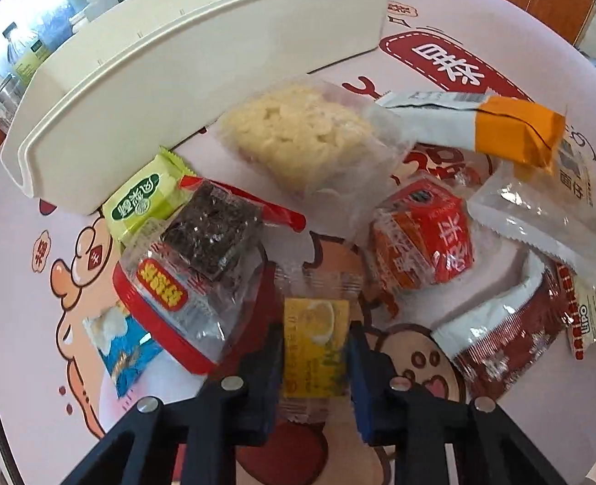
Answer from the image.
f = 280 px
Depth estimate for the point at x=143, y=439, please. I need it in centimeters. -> 4.8 cm
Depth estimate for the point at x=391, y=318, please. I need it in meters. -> 0.124 m
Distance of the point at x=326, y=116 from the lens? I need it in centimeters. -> 13.6 cm
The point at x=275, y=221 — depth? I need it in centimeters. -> 13.7 cm
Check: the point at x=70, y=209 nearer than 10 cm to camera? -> Nope
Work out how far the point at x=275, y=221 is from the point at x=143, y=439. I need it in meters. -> 0.109 m
